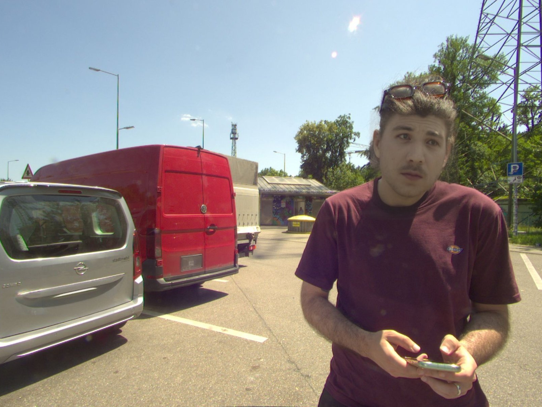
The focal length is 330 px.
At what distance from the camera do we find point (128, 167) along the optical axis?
5200 millimetres

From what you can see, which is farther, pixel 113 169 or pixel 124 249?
pixel 113 169

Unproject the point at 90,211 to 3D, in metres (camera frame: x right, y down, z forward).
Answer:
(-2.42, 0.09, 4.09)

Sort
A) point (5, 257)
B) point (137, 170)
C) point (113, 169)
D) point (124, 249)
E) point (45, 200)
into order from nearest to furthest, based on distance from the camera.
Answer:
point (5, 257), point (45, 200), point (124, 249), point (137, 170), point (113, 169)

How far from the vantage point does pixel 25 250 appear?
9.38 feet

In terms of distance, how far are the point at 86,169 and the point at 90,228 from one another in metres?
2.28

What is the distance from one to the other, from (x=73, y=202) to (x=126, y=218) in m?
0.61

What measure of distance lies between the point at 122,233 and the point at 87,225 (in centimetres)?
69

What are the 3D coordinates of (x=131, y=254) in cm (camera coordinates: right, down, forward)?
(-175, 58, 380)

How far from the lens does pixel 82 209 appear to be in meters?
3.98

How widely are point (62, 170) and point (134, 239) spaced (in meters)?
3.86

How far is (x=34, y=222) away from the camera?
10.3ft

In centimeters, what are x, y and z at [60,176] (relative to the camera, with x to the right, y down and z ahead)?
(-448, -52, 650)

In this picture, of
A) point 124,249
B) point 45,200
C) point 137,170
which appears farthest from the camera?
point 137,170

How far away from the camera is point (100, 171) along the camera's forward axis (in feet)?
18.6

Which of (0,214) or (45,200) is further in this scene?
(45,200)

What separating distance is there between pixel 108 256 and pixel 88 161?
328 centimetres

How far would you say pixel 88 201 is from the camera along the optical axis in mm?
3386

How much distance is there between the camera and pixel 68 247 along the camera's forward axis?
10.1ft

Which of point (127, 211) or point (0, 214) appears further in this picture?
point (127, 211)

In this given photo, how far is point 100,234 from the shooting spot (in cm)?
356

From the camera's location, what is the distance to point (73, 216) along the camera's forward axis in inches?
126

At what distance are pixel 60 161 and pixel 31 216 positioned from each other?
164 inches
